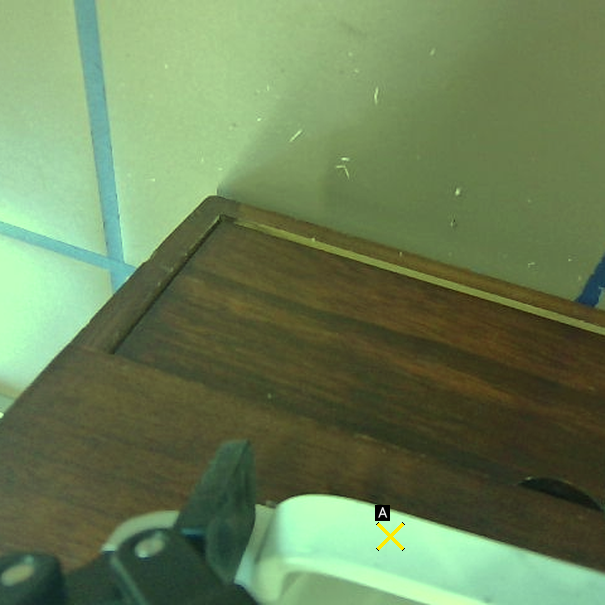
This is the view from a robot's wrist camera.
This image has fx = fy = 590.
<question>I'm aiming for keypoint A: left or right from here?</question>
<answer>left</answer>
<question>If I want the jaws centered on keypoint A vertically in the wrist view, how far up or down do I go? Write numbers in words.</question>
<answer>two centimetres down</answer>
